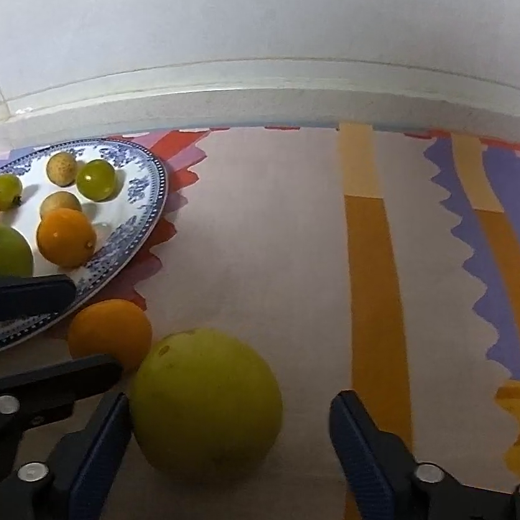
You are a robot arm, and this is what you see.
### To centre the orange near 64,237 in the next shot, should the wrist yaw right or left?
Left

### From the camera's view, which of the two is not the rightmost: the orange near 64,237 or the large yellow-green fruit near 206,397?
The orange

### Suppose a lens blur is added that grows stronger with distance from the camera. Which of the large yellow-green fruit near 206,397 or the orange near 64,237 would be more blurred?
The orange

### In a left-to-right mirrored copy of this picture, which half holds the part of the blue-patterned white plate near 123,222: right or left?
Right

